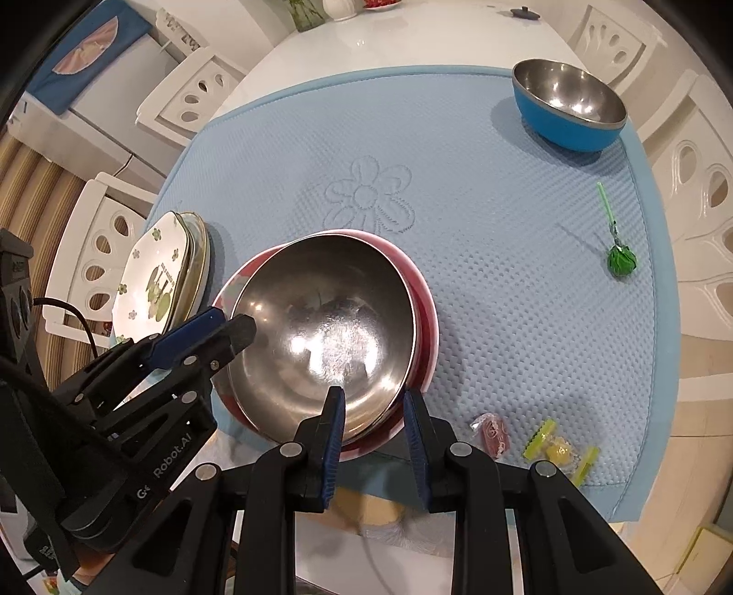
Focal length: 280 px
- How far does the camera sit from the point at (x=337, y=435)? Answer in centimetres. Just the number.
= 9.1
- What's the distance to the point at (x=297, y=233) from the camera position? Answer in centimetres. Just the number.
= 24.2
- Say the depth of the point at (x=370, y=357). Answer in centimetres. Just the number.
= 14.1
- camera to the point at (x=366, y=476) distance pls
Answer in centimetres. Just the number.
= 17.9
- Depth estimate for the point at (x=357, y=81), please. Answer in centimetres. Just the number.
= 27.8
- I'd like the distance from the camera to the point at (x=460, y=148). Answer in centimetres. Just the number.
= 21.0
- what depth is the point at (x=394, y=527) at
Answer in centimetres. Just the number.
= 16.6
